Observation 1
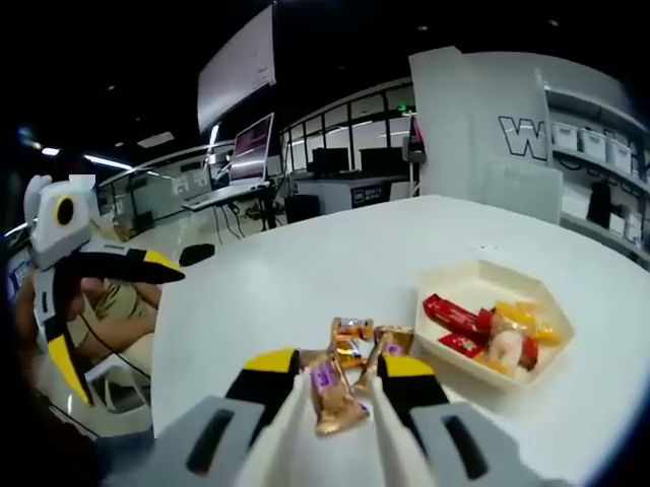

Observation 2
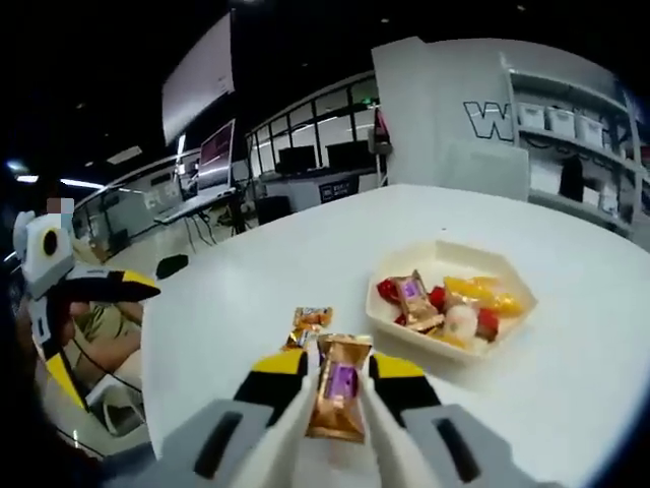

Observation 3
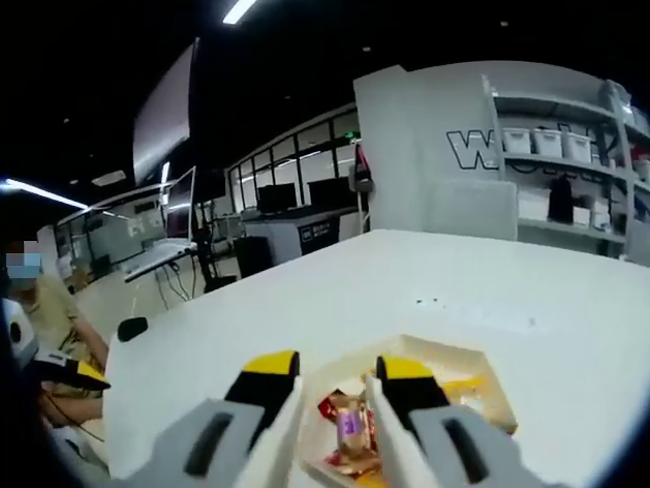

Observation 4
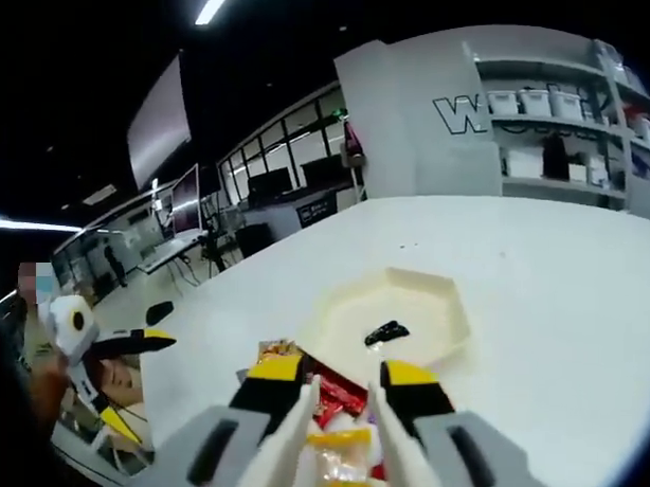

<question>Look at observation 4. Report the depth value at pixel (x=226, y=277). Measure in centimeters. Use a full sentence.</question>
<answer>The distance between the lens and pixel (x=226, y=277) is 61 centimeters.</answer>
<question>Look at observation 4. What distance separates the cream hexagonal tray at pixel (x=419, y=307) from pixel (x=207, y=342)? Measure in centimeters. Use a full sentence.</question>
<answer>Measured in 3D, the distance from the cream hexagonal tray at pixel (x=419, y=307) to pixel (x=207, y=342) is 35 centimeters.</answer>
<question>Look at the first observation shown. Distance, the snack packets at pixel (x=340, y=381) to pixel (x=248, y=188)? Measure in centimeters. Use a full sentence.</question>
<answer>A straight line from the snack packets at pixel (x=340, y=381) to pixel (x=248, y=188) would be 63 centimeters long.</answer>
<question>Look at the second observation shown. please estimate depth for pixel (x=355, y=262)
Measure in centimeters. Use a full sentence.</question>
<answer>The camera sees pixel (x=355, y=262) at a depth of 35 centimeters.</answer>
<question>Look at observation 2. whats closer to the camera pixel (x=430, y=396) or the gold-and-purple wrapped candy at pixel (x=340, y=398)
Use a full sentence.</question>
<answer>Of pixel (x=430, y=396) and the gold-and-purple wrapped candy at pixel (x=340, y=398), nearest the camera position is pixel (x=430, y=396).</answer>
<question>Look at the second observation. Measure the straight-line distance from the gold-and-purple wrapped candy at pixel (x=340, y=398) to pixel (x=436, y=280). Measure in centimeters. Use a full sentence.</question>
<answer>From the gold-and-purple wrapped candy at pixel (x=340, y=398) to pixel (x=436, y=280) it is 23 centimeters.</answer>
